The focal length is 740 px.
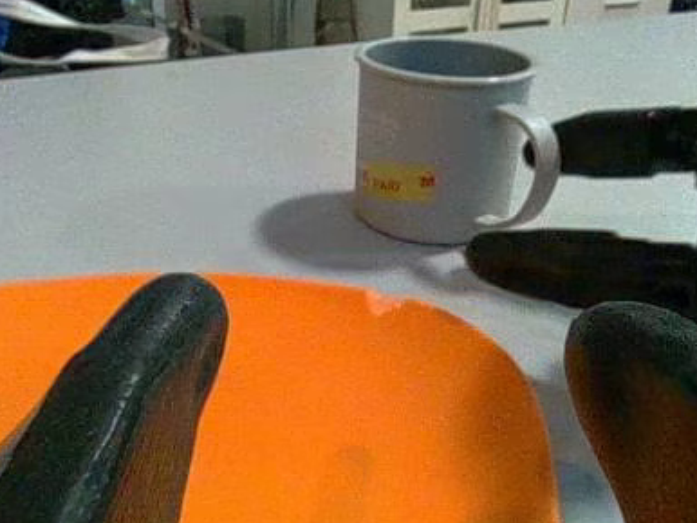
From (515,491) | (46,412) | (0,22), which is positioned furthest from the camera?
(0,22)

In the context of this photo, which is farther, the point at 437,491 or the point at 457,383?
the point at 457,383

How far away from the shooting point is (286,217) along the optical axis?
35.2 centimetres

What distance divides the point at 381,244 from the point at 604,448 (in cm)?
23.7

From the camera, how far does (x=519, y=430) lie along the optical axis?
0.208 m

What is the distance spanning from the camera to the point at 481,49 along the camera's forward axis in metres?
0.358

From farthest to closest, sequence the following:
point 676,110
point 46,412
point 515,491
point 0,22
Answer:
point 0,22
point 676,110
point 515,491
point 46,412

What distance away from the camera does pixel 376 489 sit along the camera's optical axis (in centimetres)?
19.4

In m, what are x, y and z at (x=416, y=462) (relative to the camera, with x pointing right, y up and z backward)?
(0.019, -0.056, -0.202)

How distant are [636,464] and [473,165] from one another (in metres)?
0.246

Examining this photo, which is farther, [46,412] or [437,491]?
[437,491]

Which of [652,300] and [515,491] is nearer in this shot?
[515,491]

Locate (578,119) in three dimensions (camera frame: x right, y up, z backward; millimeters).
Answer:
(94, 58, -298)

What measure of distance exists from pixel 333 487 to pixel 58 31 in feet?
2.174

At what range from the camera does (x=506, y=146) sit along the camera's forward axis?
323 mm

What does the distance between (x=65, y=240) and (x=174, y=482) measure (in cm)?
26.6

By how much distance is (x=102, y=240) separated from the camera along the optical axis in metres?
0.326

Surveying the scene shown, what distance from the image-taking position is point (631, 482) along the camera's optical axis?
90 millimetres

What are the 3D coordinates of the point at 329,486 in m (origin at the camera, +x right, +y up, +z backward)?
(-0.005, -0.060, -0.196)

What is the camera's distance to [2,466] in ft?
0.208

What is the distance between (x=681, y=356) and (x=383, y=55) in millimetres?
296

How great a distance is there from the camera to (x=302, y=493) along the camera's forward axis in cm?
19.3

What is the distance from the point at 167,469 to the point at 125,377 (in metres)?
0.013
